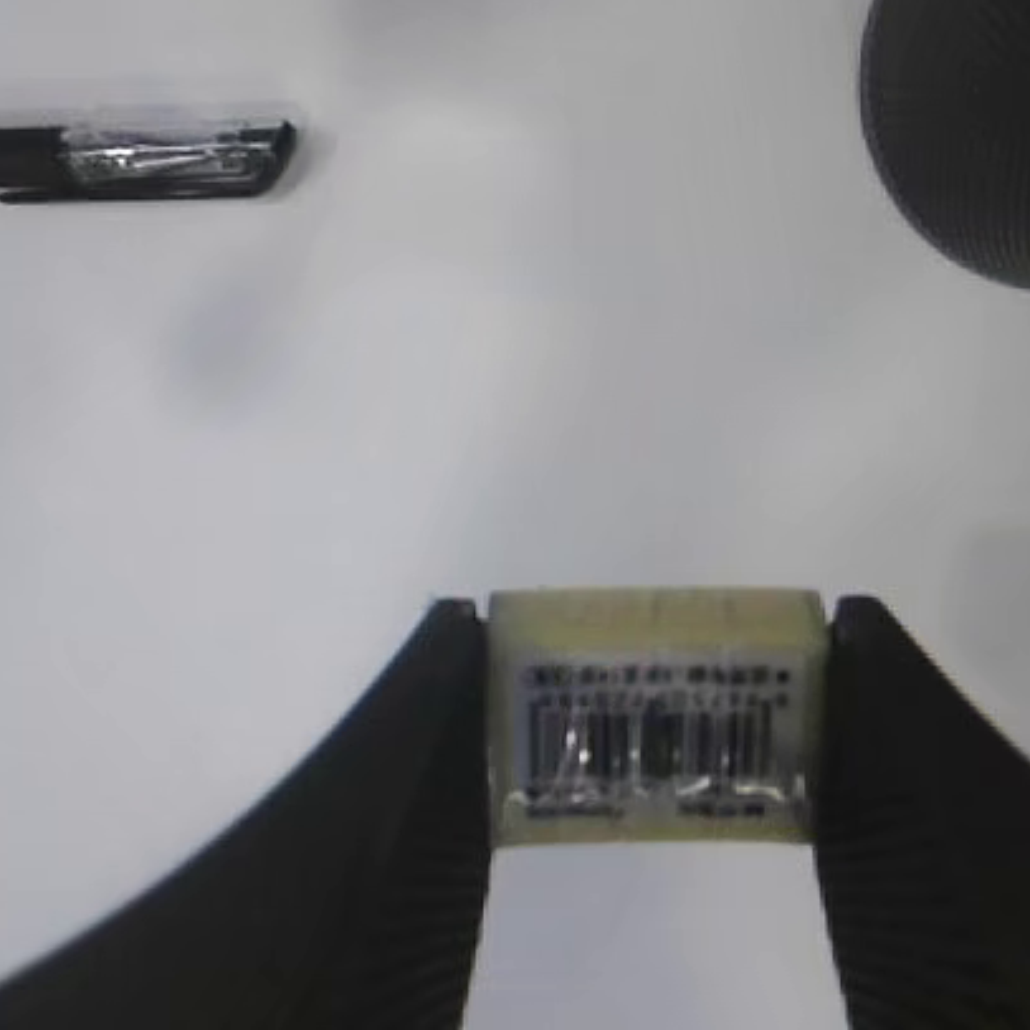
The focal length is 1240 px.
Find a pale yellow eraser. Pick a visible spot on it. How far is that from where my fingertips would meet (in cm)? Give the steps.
Where the fingertips would meet: pixel (649, 635), depth ≈ 12.1 cm
Pale yellow eraser: pixel (656, 712), depth ≈ 11.0 cm
Ahead = object depth − fingertip depth = 11.0 − 12.1 = -1.1 cm
Right of the fingertips ≈ 0.1 cm
Down from the fingertips ≈ 0.5 cm
Straight-line distance = √(ahead² + right² + down²) = √((-1.1)² + 0.1² + 0.5²) = 1.2 cm
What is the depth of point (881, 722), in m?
0.092
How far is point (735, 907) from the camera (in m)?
0.247
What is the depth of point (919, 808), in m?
0.081
